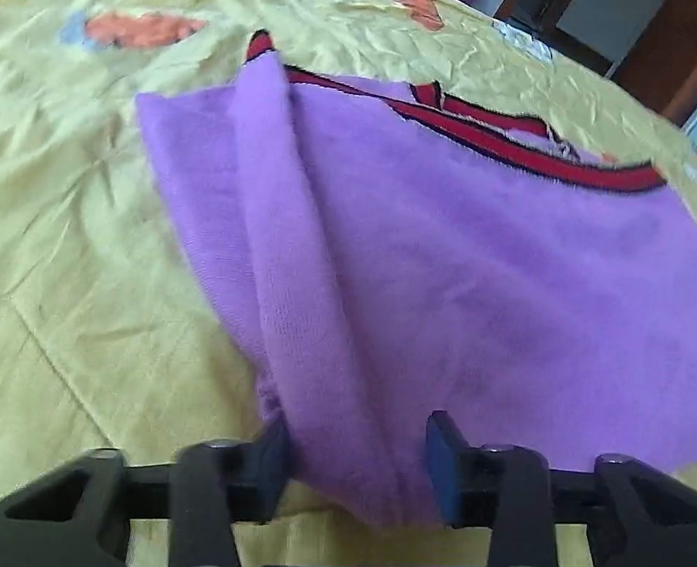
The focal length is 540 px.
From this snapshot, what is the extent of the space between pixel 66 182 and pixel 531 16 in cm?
409.3

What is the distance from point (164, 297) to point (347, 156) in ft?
0.399

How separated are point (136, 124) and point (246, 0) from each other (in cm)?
19.7

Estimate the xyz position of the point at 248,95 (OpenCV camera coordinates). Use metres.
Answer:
(-0.052, -0.098, 0.264)

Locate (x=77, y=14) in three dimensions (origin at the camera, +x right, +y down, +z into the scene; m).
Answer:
(-0.171, -0.169, 0.277)

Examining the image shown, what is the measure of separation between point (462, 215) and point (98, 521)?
0.232 meters

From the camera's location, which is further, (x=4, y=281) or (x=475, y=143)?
(x=475, y=143)

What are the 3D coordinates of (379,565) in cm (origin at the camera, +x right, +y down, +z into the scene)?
(0.9, 8.9, 15.3)

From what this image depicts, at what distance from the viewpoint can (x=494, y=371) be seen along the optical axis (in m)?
0.206

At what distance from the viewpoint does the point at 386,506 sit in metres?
0.153

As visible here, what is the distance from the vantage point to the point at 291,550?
0.147m

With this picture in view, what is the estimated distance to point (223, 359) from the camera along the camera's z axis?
0.181 metres

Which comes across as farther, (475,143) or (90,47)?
(475,143)

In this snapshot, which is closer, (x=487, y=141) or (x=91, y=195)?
(x=91, y=195)

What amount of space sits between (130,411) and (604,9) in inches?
166.80

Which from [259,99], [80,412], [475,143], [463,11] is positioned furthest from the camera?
[463,11]

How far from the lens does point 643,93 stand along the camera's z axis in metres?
2.072

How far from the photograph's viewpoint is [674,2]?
2027mm

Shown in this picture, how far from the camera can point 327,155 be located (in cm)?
25.7

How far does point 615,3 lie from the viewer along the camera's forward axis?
3.227 meters

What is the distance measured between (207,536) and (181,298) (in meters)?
0.131

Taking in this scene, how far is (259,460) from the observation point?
97 millimetres

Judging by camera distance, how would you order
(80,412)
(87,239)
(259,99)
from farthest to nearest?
(259,99) > (87,239) > (80,412)
